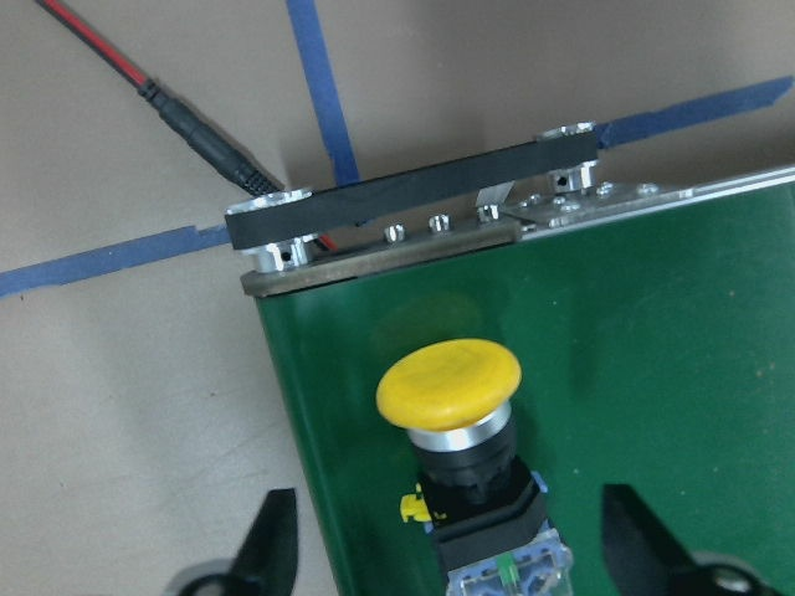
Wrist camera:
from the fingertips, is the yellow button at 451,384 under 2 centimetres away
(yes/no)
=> No.
